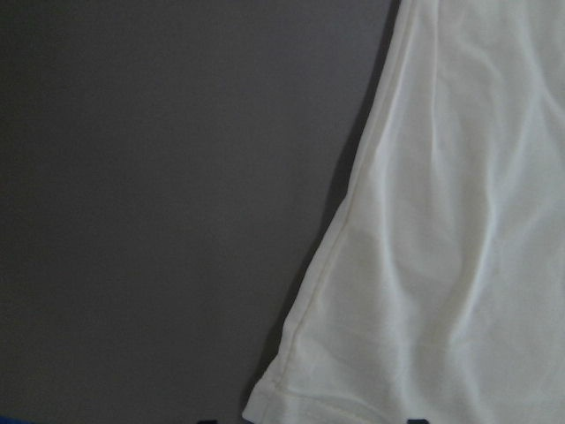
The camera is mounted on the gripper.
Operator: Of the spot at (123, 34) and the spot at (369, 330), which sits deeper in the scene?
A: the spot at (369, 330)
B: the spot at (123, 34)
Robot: A: the spot at (369, 330)
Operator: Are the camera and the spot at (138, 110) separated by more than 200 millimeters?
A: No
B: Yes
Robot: A: No
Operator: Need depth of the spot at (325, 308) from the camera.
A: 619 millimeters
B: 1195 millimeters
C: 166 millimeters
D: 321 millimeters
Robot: C: 166 millimeters
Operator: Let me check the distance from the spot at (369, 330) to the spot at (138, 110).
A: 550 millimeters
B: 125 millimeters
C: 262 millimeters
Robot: B: 125 millimeters
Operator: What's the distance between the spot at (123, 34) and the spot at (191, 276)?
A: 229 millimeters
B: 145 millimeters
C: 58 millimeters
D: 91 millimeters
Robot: D: 91 millimeters
